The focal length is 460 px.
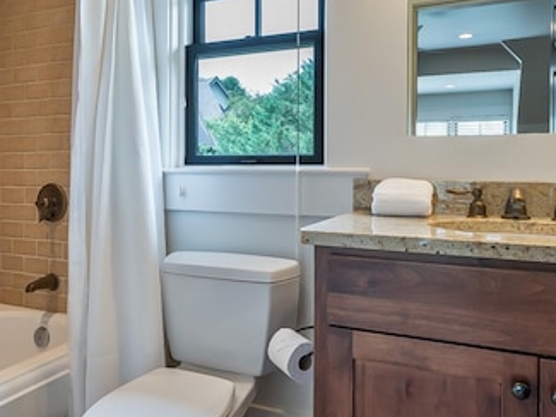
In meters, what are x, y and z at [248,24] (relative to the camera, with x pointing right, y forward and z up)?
(-0.12, 1.78, 0.75)

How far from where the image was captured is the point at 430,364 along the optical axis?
994 mm

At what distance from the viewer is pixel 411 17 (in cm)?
147

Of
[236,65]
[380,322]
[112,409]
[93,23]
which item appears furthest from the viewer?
[236,65]

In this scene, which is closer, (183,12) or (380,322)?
(380,322)

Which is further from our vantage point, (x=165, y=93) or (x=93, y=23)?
(x=165, y=93)

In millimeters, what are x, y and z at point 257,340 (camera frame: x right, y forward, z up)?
(-72, 1493, -409)

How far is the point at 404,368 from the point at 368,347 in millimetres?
80

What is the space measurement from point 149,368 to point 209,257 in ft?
1.41

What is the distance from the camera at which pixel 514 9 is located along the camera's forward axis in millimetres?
1407

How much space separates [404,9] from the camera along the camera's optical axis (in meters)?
1.47

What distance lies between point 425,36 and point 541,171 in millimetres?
545

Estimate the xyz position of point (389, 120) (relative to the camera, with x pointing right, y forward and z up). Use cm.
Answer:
(36, 152, 30)

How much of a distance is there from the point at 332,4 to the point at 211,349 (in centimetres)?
124

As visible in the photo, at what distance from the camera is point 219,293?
60.0 inches

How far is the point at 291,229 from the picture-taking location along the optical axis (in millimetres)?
1669

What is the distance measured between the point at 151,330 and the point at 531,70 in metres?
1.49

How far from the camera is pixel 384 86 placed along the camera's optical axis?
4.97 feet

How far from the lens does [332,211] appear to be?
159 centimetres

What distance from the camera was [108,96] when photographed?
152cm

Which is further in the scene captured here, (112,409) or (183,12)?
(183,12)

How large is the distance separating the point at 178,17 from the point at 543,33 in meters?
1.32

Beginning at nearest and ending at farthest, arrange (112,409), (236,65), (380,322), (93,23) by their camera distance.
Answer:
(380,322) < (112,409) < (93,23) < (236,65)
